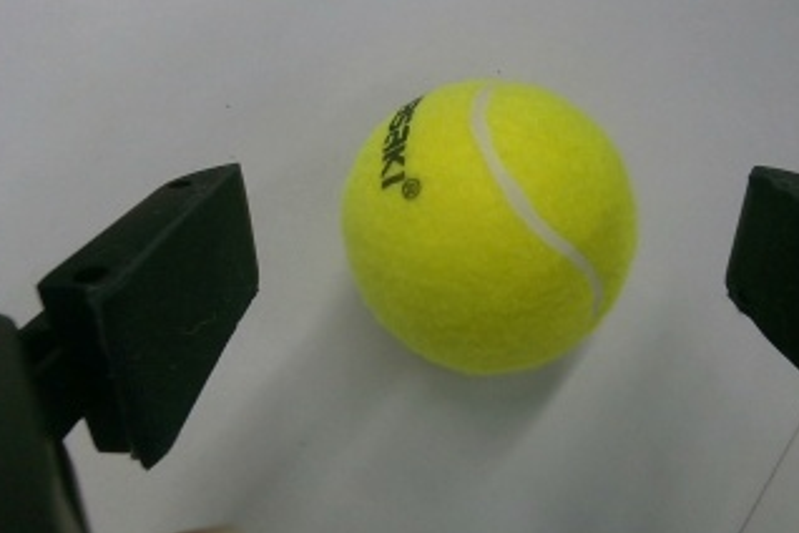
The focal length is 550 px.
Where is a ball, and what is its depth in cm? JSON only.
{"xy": [488, 227], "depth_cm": 9.5}
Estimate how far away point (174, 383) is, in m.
0.07
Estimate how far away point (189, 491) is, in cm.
12.9
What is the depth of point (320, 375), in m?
0.14
